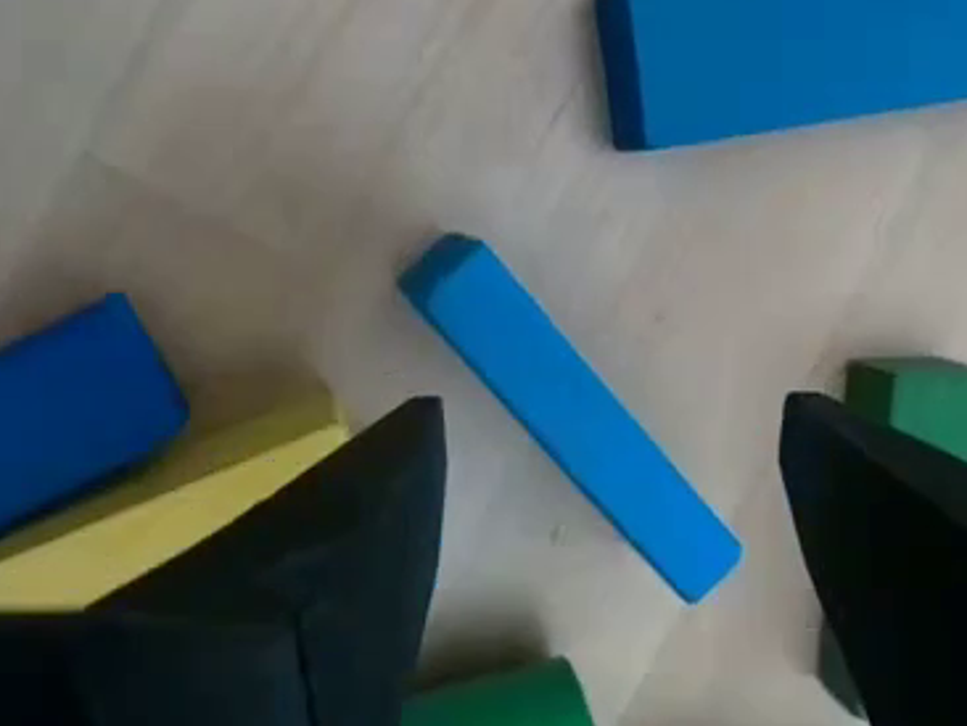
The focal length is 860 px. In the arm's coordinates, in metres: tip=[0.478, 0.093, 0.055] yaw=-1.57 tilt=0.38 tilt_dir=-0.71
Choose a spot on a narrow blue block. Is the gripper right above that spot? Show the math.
Narrow blue block: at (466, 294)
Going straight down, the gripper lands at: (531, 398)
Error right in the picture ≈ -0.011 m
Error up in the picture ≈ 0.018 m
Picture right, in the arm's axes = (cos(yaw), sin(yaw)) = (cos(-1.57), sin(-1.57)) = (0.001, -1.000)
Picture up, in the arm's axes = (-sin(yaw), cos(yaw)) = (1.000, 0.001)
Move = error right × picture right + error up × picture up = -0.011 × (0.001, -1.000) + 0.018 × (1.000, 0.001) = (0.018, 0.011) m
Goal = tip + move = (0.478, 0.093) + (0.018, 0.011) = (0.496, 0.104) m
Length of the move = √(0.018² + 0.011²) = 0.021 m
Lined up (within 0.02 m)? 0.021 ≥ 0.02, so no
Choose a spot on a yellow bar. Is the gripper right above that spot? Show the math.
Yellow bar: at (67, 558)
Going straight down, the gripper lands at: (531, 398)
Error right in the picture ≈ -0.071 m
Error up in the picture ≈ -0.021 m
Picture right, in the arm's axes = (cos(yaw), sin(yaw)) = (cos(-1.57), sin(-1.57)) = (0.001, -1.000)
Picture up, in the arm's axes = (-sin(yaw), cos(yaw)) = (1.000, 0.001)
Move = error right × picture right + error up × picture up = -0.071 × (0.001, -1.000) + (-0.021) × (1.000, 0.001) = (-0.021, 0.071) m
Goal = tip + move = (0.478, 0.093) + (-0.021, 0.071) = (0.457, 0.164) m
Length of the move = √((-0.021)² + 0.071²) = 0.074 m
Lined up (within 0.02 m)? 0.074 ≥ 0.02, so no
